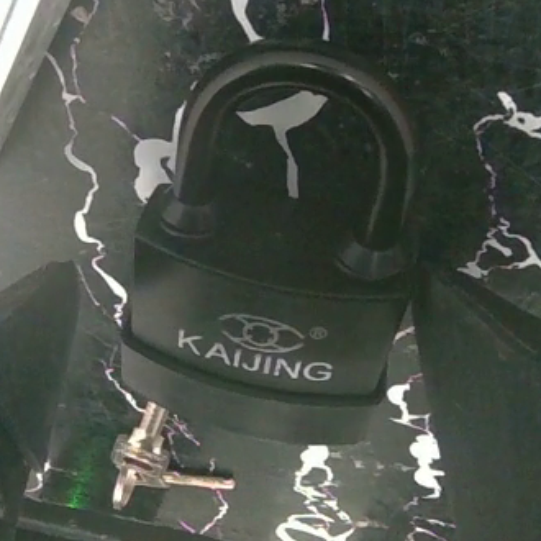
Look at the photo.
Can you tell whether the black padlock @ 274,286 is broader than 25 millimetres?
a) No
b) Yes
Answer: b
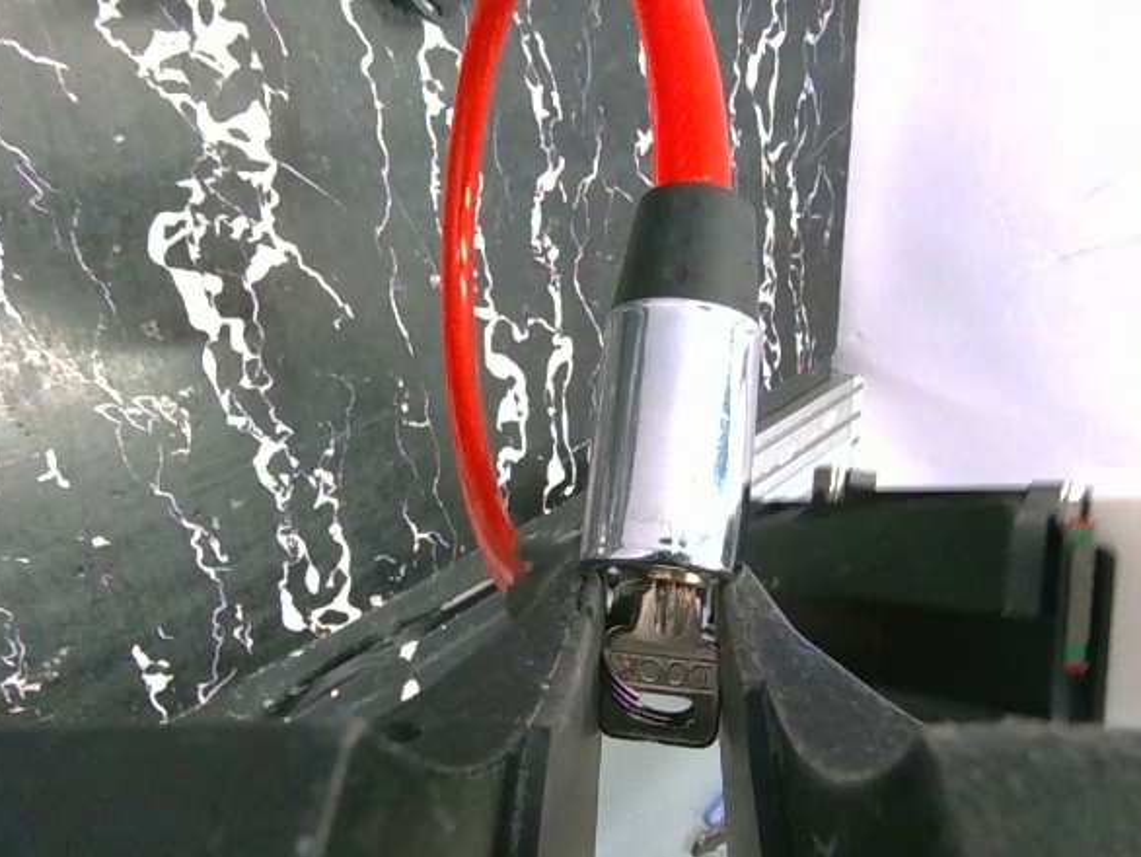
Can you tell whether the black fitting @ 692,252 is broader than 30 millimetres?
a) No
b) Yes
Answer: a
